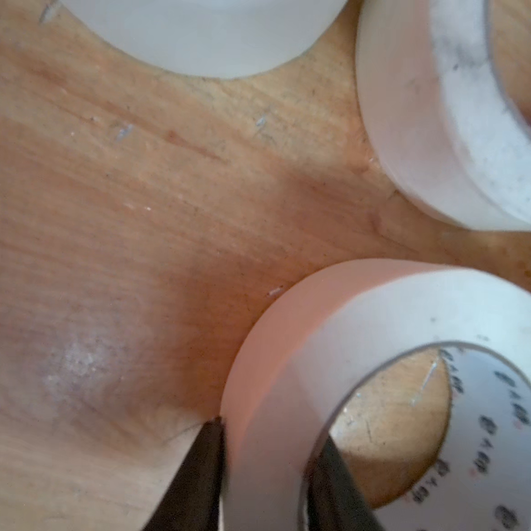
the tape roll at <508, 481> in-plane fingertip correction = 8cm to the right; 2cm down.
